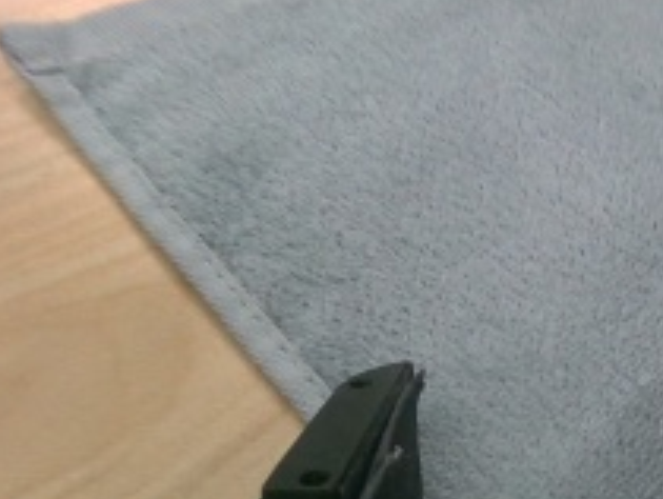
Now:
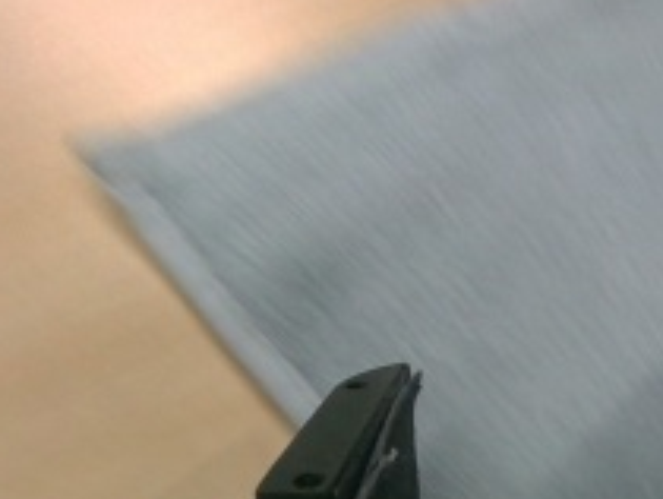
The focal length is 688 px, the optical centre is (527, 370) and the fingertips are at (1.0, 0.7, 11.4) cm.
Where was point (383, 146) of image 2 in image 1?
[317, 55]
